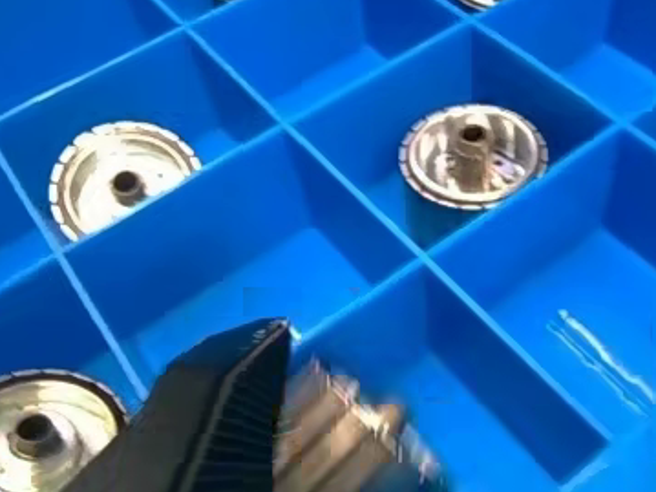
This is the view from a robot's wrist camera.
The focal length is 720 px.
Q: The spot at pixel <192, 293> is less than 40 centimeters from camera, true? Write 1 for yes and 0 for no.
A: 1
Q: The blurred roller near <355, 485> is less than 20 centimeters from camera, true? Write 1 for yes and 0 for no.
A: 1
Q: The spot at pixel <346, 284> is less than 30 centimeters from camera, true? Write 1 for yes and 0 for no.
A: 1
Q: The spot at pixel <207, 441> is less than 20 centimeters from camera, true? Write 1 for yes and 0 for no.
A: 1
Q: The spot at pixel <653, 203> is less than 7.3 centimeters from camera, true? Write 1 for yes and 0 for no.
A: 0
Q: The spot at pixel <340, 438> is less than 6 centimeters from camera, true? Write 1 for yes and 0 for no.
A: 0
